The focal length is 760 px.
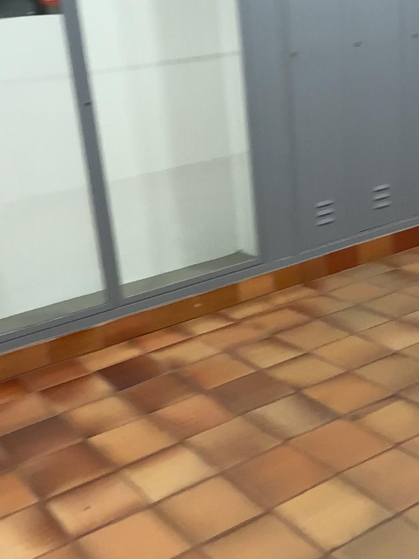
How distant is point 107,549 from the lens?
210 centimetres

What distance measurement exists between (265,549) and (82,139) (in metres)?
2.19

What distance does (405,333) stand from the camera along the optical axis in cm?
323

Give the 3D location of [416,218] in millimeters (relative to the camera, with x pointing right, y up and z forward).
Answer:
(1204, 354, 4422)

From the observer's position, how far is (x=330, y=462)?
238 cm

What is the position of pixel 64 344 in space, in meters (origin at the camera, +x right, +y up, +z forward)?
(-0.65, -0.29, 3.44)

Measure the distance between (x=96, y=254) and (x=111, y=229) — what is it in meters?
0.15

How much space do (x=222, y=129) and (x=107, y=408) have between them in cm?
175

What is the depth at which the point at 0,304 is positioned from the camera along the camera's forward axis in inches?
141

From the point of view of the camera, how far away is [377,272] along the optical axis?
3962mm

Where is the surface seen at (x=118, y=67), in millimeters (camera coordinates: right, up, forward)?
(-434, 1011, 3627)

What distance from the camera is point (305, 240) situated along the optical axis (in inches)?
159

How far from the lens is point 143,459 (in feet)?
8.27

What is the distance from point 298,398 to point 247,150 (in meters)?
1.39

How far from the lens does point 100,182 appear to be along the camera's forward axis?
3.56 m

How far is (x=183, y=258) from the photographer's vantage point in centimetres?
400

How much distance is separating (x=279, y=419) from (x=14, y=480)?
0.91m
